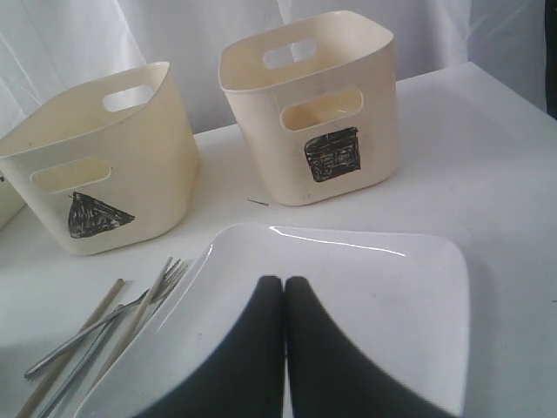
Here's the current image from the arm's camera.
- how far away is the spot at (258,306) from the spot at (123,345)
Answer in cm. Round it.
- 27 centimetres.
- For this photo, is the spot at (379,256) or the spot at (305,184) closer to the camera?
- The spot at (379,256).
- Depth estimate for the spot at (267,404), please. Answer in cm. Round it.
- 6 centimetres.
- Compared with the spot at (258,306), is the spot at (227,37) farther from the camera? (Y/N)
- Y.
- Order the spot at (113,50) and the spot at (123,345) by distance to the camera: which is closest?
- The spot at (123,345).
